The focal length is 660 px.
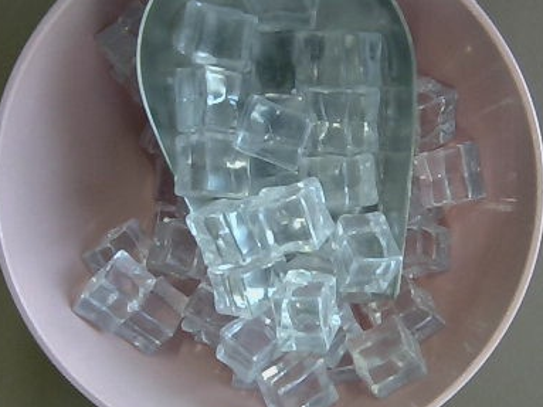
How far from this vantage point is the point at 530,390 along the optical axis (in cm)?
33.1

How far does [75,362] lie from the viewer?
0.249 meters

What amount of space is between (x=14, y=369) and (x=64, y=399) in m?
0.030

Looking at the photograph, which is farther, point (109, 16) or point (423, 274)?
point (423, 274)

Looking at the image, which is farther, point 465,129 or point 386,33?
point 465,129

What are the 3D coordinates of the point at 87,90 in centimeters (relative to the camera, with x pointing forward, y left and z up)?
(27.6, 7.6, 4.7)

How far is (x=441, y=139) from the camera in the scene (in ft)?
0.919

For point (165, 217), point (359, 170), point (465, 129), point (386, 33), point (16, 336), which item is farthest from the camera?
point (16, 336)

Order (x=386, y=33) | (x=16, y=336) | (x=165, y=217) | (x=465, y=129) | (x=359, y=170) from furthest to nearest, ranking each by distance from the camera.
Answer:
(x=16, y=336), (x=165, y=217), (x=465, y=129), (x=359, y=170), (x=386, y=33)

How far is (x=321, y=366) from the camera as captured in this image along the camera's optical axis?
0.261 meters

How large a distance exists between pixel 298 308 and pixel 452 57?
11.4cm

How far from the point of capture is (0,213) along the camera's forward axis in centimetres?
24.2

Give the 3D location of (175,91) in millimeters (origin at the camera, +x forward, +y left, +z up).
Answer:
(247, 35, 41)

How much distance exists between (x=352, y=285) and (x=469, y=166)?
7.6 centimetres

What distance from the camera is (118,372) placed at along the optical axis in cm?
26.3

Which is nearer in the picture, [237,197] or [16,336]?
[237,197]

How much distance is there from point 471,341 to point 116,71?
0.590 ft

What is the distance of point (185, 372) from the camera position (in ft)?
0.940

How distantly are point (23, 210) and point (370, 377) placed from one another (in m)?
0.151

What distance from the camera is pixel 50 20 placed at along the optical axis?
0.777 ft

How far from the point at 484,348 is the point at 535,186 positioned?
6.2cm

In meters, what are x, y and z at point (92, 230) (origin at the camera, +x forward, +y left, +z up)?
(0.297, 0.080, -0.012)

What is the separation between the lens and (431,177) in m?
0.276
